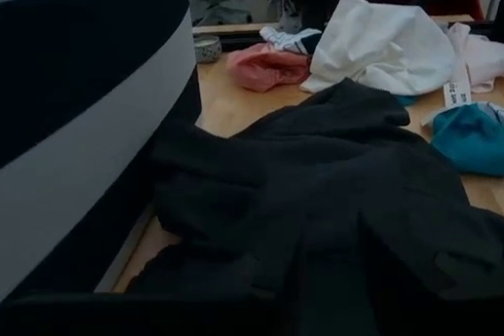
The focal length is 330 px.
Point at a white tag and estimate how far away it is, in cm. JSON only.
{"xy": [456, 88], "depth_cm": 48.3}
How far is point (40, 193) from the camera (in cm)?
17.8
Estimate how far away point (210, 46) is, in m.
0.650
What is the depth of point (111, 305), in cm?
3.5
